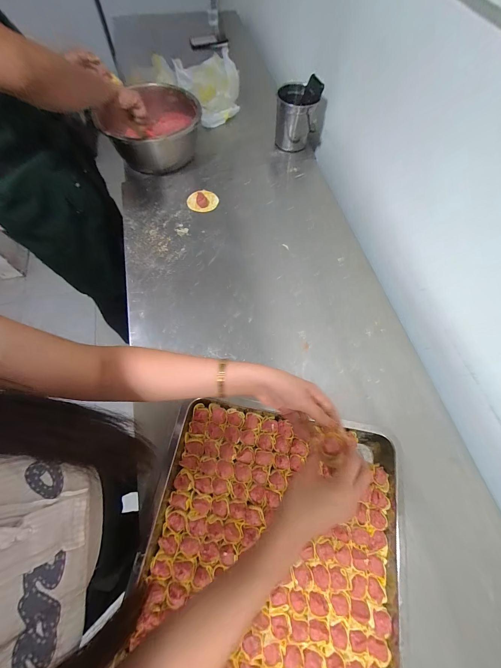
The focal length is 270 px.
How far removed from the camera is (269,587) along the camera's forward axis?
26.8 cm

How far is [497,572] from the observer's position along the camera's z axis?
1.399ft

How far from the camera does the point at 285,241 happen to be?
0.719 metres

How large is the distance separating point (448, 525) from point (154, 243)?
84.6cm

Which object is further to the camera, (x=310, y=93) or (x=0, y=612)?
(x=310, y=93)

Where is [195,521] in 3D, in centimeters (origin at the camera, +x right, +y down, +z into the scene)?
(-8.8, 29.7, 42.7)

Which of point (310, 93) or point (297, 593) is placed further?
point (310, 93)

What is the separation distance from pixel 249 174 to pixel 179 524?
2.883 ft

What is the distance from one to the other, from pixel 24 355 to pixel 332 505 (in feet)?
1.134

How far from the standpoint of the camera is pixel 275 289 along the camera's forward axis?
0.651m

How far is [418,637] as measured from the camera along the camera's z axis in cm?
40.2

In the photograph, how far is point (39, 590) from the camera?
0.586 feet

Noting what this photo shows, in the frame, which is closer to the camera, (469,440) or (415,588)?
(415,588)

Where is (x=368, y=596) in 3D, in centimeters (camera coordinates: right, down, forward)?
(17.2, 38.2, 39.2)

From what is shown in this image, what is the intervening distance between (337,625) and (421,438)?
320mm

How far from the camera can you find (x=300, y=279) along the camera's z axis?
0.666 m

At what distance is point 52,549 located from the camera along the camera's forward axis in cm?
19.0

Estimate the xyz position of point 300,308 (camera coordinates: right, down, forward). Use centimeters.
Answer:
(11.7, -5.9, 62.9)

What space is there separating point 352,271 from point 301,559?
1.933 ft

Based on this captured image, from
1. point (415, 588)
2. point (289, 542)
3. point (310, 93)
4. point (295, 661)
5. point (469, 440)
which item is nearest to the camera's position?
point (289, 542)

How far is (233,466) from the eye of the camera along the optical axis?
458 mm

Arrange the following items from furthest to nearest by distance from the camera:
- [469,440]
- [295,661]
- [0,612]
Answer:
[469,440] → [295,661] → [0,612]

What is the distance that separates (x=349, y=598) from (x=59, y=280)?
1.920 meters
